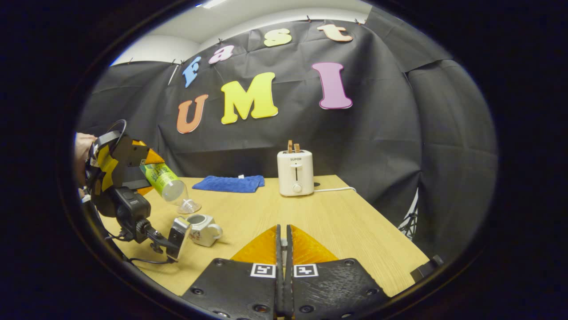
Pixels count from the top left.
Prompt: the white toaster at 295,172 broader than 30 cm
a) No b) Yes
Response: a

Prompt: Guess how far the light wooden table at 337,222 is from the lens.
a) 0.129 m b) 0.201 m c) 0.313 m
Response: c

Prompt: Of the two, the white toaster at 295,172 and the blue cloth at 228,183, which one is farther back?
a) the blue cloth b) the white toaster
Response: a

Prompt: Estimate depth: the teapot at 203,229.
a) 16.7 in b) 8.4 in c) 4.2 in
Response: b

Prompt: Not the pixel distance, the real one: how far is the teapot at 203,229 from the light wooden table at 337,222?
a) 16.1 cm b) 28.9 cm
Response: b

